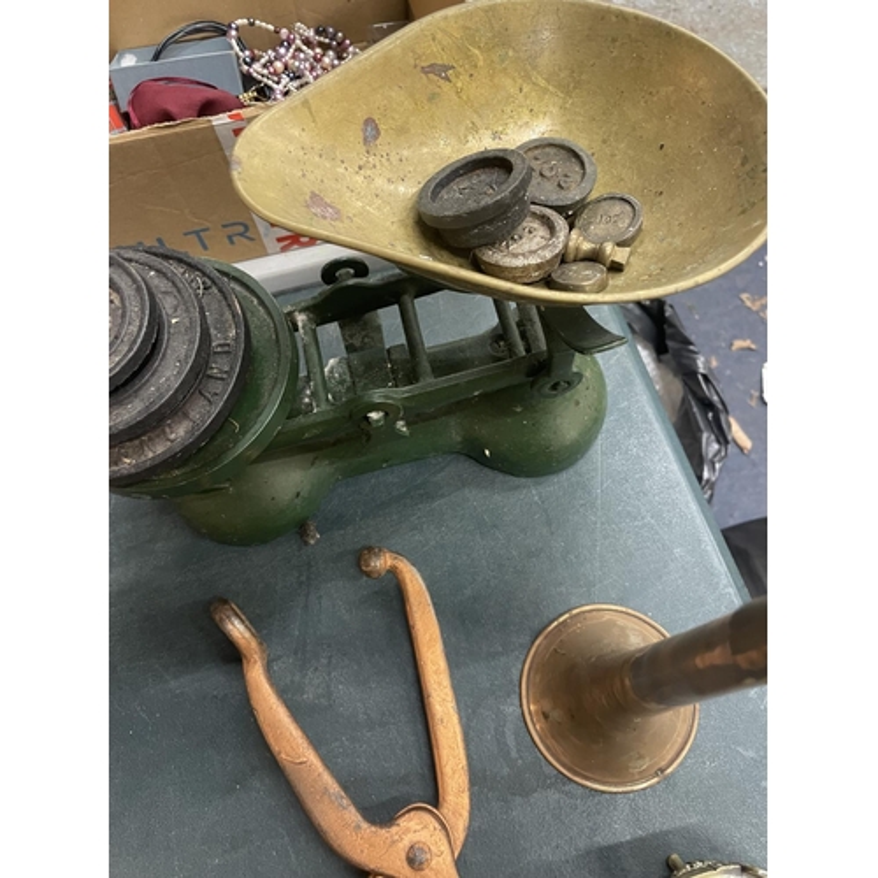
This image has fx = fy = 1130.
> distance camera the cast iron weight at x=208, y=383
It's roughly 606mm from the lens.
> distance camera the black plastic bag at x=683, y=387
It's roughly 927mm from the lens.
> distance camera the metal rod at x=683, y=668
It's roughly 564mm from the lens.
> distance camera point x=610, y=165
It's roughly 643mm from the lens.
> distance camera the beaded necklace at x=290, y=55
It's roughly 916mm from the lens.
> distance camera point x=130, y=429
It's roughly 577mm from the lens.
